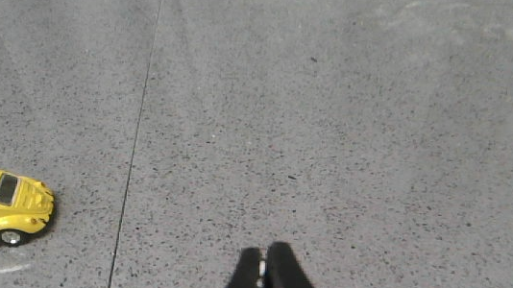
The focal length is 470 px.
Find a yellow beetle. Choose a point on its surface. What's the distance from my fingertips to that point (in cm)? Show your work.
Where the fingertips would meet: at (274, 281), depth ≈ 11.7 cm
Yellow beetle: at (3, 206), depth ≈ 30.1 cm
Ahead = object depth - fingertip depth = 30.1 - 11.7 = 18.4 cm
Right of the fingertips ≈ -16.6 cm
Down from the fingertips ≈ 0.3 cm
Distance = sqrt(ahead^2 + right^2 + down^2) = sqrt(18.4^2 + (-16.6)^2 + 0.3^2) = 24.8 cm
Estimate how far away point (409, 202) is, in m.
0.34
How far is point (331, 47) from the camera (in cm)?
50.9
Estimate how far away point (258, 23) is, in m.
0.55
